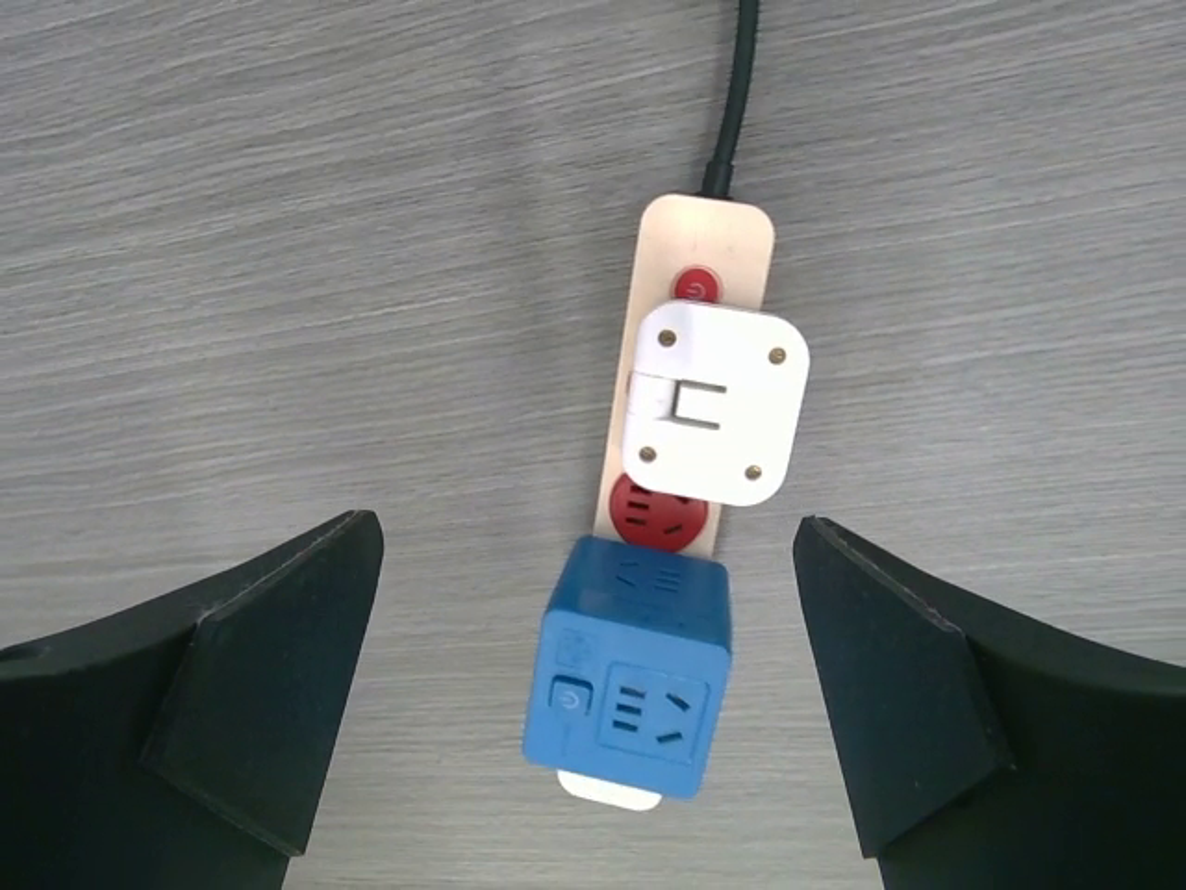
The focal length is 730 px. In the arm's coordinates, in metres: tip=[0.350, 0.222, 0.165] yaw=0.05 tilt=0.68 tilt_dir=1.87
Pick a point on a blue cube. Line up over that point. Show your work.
Blue cube: at (630, 668)
Where the gripper would land: (646, 433)
Offset right in the picture ≈ 0.003 m
Offset up in the picture ≈ -0.064 m
Picture right, in the arm's axes = (cos(yaw), sin(yaw)) = (cos(0.05), sin(0.05)) = (0.999, 0.050)
Picture up, in the arm's axes = (-sin(yaw), cos(yaw)) = (-0.050, 0.999)
Move = offset right × picture right + offset up × picture up = 0.003 × (0.999, 0.050) + (-0.064) × (-0.050, 0.999) = (0.006, -0.064) m
Goal = tip + move = (0.350, 0.222) + (0.006, -0.064) = (0.356, 0.158) m
Length of the move = √(0.006² + (-0.064)²) = 0.064 m
Already lined up (within 0.02 m)? 0.064 ≥ 0.02, so no
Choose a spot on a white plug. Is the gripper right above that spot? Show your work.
White plug: at (716, 403)
Where the gripper would land: (646, 433)
Offset right in the picture ≈ 0.024 m
Offset up in the picture ≈ 0.012 m
Picture right, in the arm's axes = (cos(yaw), sin(yaw)) = (cos(0.05), sin(0.05)) = (0.999, 0.050)
Picture up, in the arm's axes = (-sin(yaw), cos(yaw)) = (-0.050, 0.999)
Move = offset right × picture right + offset up × picture up = 0.024 × (0.999, 0.050) + 0.012 × (-0.050, 0.999) = (0.023, 0.013) m
Goal = tip + move = (0.350, 0.222) + (0.023, 0.013) = (0.373, 0.235) m
Length of the move = √(0.023² + 0.013²) = 0.026 m
Lined up (within 0.02 m)? 0.026 ≥ 0.02, so no
